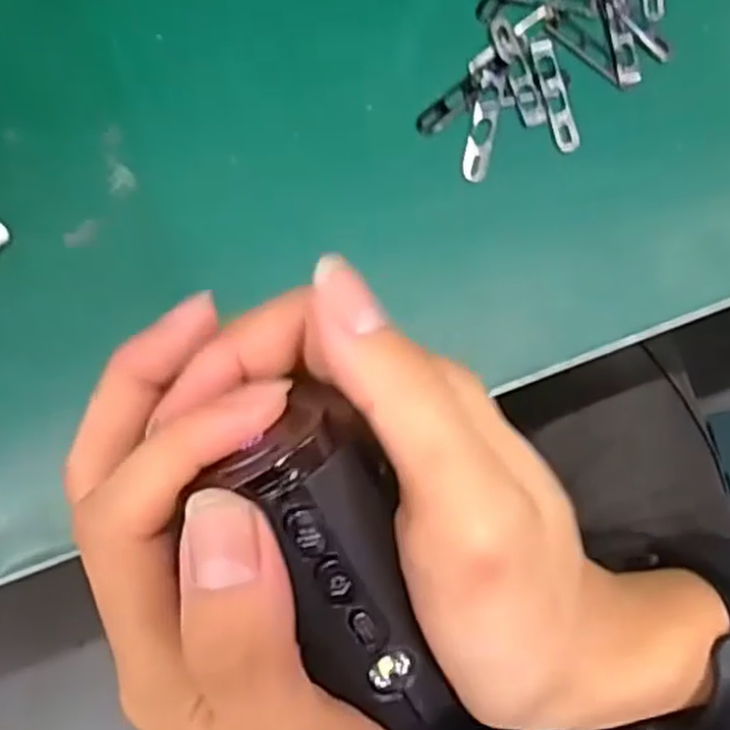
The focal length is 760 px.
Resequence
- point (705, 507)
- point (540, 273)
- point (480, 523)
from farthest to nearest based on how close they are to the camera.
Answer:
point (705, 507)
point (540, 273)
point (480, 523)

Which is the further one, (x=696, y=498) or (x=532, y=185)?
(x=696, y=498)

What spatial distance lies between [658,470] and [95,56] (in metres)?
0.361

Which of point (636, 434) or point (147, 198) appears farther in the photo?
point (636, 434)

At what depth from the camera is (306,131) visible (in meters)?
0.310

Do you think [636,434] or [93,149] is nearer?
[93,149]

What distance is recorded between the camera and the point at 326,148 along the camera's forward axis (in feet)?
1.018

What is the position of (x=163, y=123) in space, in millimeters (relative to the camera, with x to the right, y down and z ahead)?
(-76, -93, 310)

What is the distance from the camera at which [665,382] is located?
0.479m

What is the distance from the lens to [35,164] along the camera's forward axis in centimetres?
30.8

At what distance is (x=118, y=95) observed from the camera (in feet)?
1.024

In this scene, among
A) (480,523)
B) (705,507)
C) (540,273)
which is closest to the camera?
(480,523)

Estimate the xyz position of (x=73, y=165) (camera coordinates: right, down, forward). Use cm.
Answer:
(-11.0, -7.5, 30.8)

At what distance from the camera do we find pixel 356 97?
0.312m

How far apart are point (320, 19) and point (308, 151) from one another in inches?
2.13

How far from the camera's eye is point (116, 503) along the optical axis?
15.4 cm

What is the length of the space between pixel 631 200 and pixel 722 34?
81mm

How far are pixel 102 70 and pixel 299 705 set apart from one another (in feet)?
0.858

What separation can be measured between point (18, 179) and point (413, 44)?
0.529 ft

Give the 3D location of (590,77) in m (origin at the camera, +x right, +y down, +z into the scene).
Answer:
(0.093, -0.116, 0.310)

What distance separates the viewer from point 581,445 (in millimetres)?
478

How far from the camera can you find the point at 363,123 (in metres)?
0.311

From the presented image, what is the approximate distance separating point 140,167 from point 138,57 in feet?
0.141
